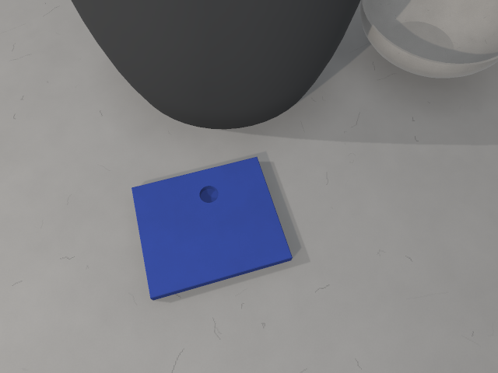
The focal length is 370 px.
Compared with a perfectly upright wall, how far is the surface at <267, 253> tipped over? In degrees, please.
approx. 90°
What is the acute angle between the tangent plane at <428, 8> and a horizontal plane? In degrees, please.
approx. 32°
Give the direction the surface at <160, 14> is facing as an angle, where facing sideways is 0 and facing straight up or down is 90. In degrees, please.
approx. 1°
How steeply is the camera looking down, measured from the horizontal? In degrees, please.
approx. 64°
